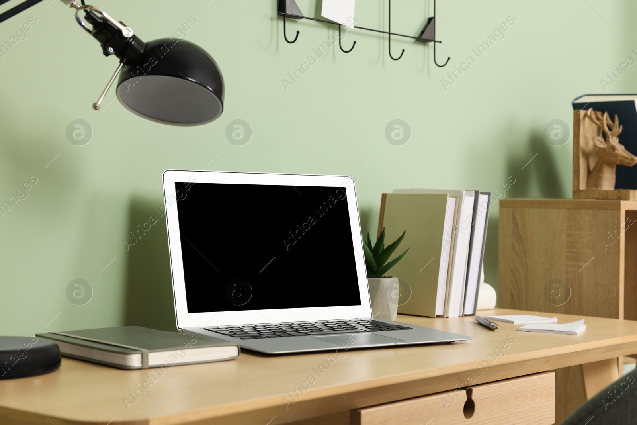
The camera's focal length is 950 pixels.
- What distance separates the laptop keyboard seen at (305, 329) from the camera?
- Close to 1256 millimetres.
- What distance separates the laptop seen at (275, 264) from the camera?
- Close to 1334 millimetres.
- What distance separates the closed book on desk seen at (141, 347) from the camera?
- Close to 1072 millimetres.
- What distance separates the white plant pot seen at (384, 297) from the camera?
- Close to 1415 millimetres.
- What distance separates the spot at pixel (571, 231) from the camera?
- Close to 1732 millimetres.
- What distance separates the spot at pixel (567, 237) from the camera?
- Close to 1736 millimetres.
